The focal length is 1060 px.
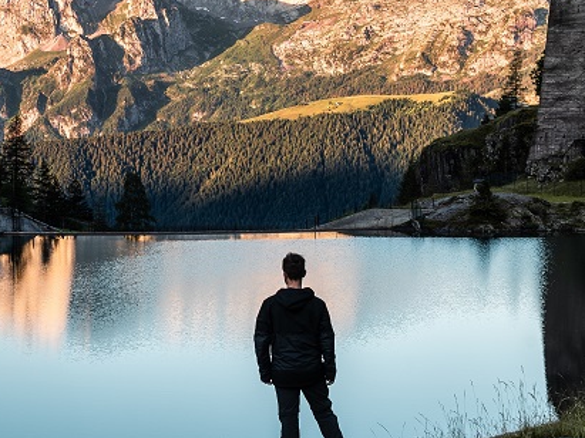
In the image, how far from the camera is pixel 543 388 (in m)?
27.8

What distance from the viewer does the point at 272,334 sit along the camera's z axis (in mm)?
15404

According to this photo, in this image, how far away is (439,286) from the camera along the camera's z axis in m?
55.8

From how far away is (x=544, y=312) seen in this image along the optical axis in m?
43.7

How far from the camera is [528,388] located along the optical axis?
27.8m

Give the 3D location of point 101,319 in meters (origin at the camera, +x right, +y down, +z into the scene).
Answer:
(-7.96, 4.19, 44.02)

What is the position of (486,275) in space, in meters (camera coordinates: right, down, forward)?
(11.19, 3.26, 61.60)

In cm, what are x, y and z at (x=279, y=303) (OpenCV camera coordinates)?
(-19, 121, 1516)

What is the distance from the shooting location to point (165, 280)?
196 feet

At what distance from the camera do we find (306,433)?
74.7ft

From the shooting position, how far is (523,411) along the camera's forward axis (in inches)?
892

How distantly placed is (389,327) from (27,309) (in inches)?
670

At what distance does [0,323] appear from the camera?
43148 millimetres
